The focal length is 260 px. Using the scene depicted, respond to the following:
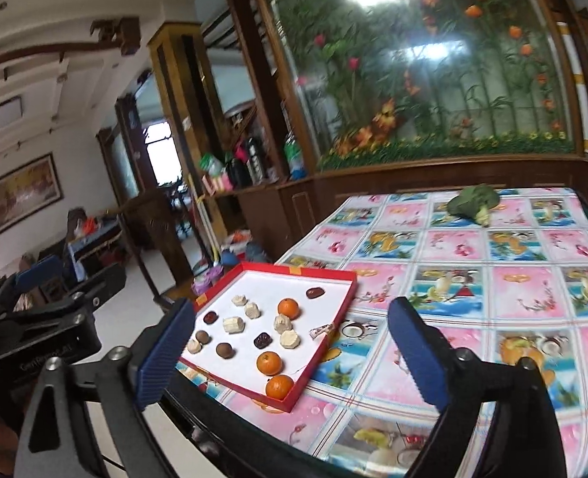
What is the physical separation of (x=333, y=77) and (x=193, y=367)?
1.626m

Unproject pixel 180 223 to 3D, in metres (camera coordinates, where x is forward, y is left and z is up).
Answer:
(3.905, 1.830, 0.242)

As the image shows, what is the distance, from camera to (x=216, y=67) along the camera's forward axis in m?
3.760

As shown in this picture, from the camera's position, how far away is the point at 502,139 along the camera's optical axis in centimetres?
98.7

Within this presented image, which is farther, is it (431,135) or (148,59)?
(148,59)

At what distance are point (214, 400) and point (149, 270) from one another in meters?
3.282

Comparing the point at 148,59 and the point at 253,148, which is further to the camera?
the point at 148,59

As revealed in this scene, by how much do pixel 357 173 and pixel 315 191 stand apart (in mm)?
344

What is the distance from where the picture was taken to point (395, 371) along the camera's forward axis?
260mm

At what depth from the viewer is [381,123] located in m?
1.331

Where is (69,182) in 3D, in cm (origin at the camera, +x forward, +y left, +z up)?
(331.4, 409.9, 99.4)

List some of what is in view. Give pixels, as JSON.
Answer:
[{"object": "counter", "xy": [516, 289]}]

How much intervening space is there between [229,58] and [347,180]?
3.851 metres

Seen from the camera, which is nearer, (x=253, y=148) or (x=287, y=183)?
(x=287, y=183)

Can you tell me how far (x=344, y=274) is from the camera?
0.443 metres

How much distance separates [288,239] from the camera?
6.110 ft

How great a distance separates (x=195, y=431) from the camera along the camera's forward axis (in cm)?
23.8

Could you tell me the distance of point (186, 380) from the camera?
31.4cm
